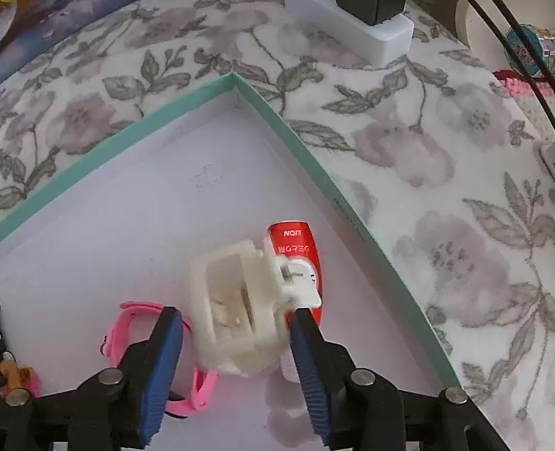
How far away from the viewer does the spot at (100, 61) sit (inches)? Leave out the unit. 9.8
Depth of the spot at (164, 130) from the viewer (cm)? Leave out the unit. 18.9
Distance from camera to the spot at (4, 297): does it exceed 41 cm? no
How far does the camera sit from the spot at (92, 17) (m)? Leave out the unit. 0.279
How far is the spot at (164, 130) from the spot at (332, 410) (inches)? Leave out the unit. 7.1
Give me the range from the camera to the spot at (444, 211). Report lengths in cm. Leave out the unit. 17.7
